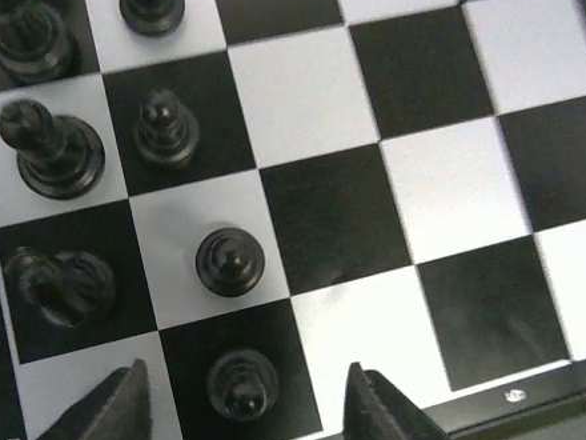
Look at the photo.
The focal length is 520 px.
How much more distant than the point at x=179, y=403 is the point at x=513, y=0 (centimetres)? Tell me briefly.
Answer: by 2.9 cm
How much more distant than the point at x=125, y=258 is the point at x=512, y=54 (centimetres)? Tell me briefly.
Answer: by 2.4 cm
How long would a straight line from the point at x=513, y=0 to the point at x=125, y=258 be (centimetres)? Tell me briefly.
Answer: Around 12.2 cm.
